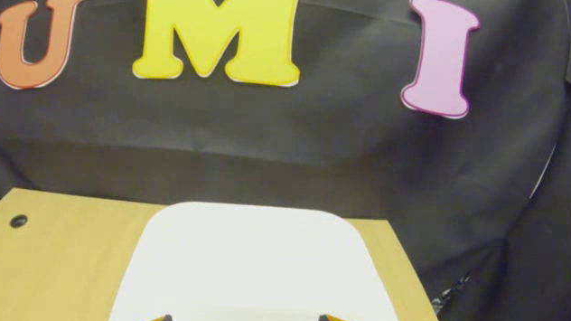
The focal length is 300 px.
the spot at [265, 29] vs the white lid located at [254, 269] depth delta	0.313 meters
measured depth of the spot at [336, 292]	0.192 meters
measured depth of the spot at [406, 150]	0.635 meters
